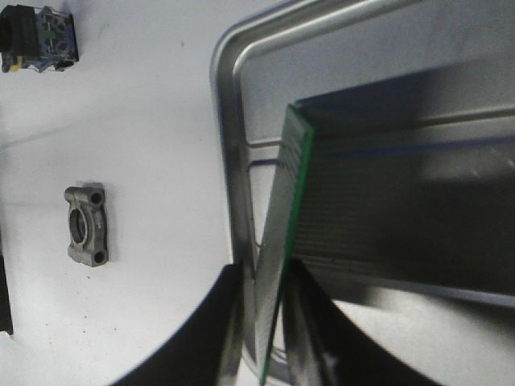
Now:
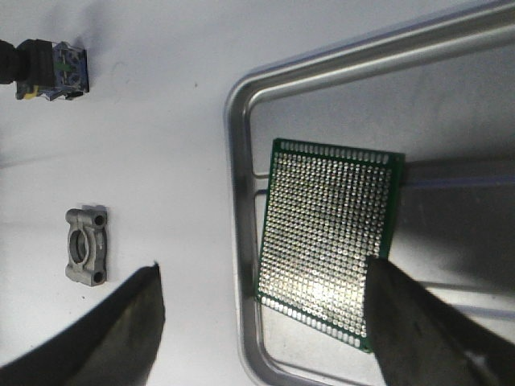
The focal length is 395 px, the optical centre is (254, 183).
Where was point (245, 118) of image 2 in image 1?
[235, 78]
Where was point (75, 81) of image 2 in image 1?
[62, 50]
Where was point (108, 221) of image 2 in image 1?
[106, 199]
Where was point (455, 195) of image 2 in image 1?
[483, 158]
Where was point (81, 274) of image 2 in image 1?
[82, 254]
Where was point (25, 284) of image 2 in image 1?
[35, 264]
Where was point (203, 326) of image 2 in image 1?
hidden
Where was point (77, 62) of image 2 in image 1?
[64, 28]
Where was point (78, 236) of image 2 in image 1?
[78, 215]
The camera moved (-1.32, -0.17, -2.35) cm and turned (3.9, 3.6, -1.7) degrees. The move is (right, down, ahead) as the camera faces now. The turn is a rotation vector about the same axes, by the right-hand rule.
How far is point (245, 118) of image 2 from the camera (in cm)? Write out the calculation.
In image 1: (235, 78)
Lens distortion: small
With the camera's turn undone = (235, 78) rotated by (-3.9, -3.6, 1.7) degrees = (213, 105)
Parallax in x = 213 - 245 = -32 px
Pixels from centre = 213 - 254 = -41 px
Depth = (focal length × move right - pixels from centre × move ahead) / parallax = (395 × (-1.32) - (-41) × (-2.35)) / (-32) = (-521.4 - 96.35) / (-32) = -617.75 / (-32) = 19.3 cm
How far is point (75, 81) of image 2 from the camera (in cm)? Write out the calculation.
In image 1: (62, 50)
Lens distortion: small
With the camera's turn undone = (62, 50) rotated by (-3.9, -3.6, 1.7) degrees = (39, 69)
Parallax in x = 39 - 75 = -36 px
Pixels from centre = 39 - 254 = -215 px
Depth = (focal length × move right - pixels from centre × move ahead) / parallax = (395 × (-1.32) - (-215) × (-2.35)) / (-36) = (-521.4 - 505.25) / (-36) = -1026.65 / (-36) = 28.5 cm
